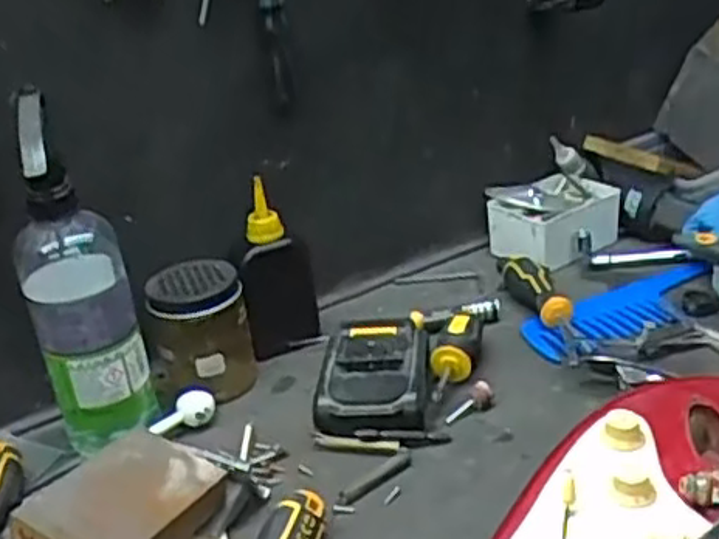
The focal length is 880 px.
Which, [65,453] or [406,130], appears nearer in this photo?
[65,453]

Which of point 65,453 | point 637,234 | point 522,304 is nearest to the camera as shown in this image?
point 65,453

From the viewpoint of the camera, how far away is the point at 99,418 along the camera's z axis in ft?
1.998

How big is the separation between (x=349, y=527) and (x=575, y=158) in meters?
0.470

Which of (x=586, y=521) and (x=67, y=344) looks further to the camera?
(x=67, y=344)

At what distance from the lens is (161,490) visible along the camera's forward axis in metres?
0.500

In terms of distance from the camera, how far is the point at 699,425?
1.728ft

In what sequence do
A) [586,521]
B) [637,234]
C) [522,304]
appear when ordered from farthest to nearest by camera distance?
[637,234] → [522,304] → [586,521]

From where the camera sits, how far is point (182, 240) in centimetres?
70.2

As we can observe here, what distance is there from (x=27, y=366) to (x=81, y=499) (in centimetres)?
19.5

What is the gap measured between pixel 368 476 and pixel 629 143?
1.569ft

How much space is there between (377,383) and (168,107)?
0.244 meters

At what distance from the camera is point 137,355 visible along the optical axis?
59.8cm

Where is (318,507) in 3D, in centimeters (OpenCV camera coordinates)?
(-2.4, 13.6, 50.3)

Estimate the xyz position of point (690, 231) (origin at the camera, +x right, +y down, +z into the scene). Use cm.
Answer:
(26.9, -3.1, 72.0)

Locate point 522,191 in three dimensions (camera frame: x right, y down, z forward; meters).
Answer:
(0.150, -0.072, 0.809)

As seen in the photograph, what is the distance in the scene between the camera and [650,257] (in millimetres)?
764

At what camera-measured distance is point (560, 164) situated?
0.853 metres

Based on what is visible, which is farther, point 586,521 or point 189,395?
point 189,395

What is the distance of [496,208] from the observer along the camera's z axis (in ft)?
2.645

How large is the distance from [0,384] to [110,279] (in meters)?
0.131

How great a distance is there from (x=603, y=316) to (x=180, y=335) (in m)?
0.330

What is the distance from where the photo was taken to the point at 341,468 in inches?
22.23
